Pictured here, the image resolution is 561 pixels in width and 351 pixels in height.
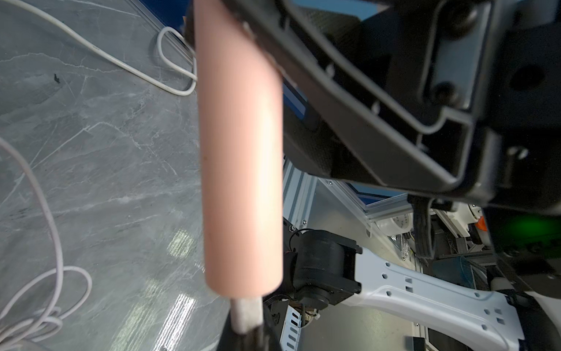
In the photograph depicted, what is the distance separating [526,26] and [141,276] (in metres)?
0.35

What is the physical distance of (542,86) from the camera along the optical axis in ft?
0.26

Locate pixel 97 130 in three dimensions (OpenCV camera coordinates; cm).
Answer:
(-24.3, -5.6, 29.9)

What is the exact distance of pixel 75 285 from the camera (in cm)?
23.7

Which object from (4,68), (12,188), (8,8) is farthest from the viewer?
(8,8)

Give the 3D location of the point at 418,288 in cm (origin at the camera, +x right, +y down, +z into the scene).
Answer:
(16.3, 12.7, 31.8)

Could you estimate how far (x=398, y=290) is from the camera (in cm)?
31.1

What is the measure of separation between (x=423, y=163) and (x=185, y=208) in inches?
13.16

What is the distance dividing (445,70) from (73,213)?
0.34 metres

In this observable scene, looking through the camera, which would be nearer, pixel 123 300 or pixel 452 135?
pixel 452 135

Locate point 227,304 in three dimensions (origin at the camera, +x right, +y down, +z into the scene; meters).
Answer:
(-0.078, 0.176, 0.350)

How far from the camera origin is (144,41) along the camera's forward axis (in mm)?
392

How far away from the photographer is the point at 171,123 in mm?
378

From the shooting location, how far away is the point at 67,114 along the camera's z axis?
0.919 feet

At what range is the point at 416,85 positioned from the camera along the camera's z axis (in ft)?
0.26

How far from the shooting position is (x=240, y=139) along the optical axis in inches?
2.42

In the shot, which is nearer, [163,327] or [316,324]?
[163,327]

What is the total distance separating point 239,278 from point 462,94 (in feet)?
0.26

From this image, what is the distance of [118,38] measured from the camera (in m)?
0.36

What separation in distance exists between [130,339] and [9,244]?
15.4 centimetres

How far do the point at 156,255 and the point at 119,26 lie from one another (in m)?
0.34

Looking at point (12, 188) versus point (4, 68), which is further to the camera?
point (4, 68)

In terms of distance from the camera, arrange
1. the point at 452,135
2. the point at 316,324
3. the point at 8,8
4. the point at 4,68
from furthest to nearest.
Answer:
the point at 316,324 > the point at 8,8 > the point at 4,68 > the point at 452,135
